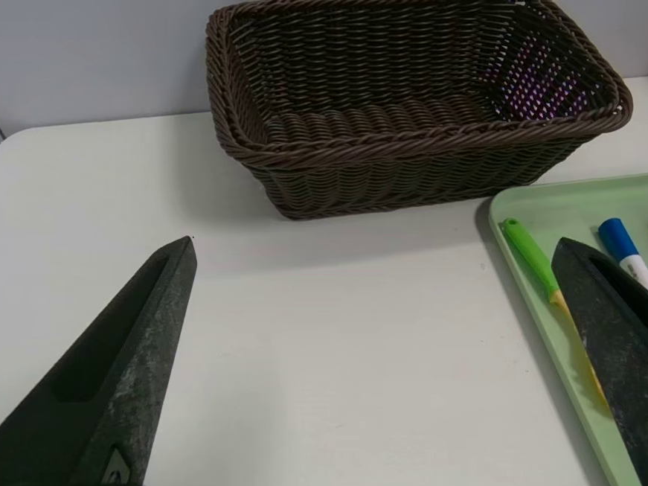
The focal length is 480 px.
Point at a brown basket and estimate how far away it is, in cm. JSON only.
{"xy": [409, 104], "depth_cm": 47.9}
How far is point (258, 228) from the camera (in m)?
0.40
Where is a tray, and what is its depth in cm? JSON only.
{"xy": [573, 223], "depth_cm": 39.3}
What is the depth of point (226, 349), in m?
0.33
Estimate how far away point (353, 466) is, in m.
0.29
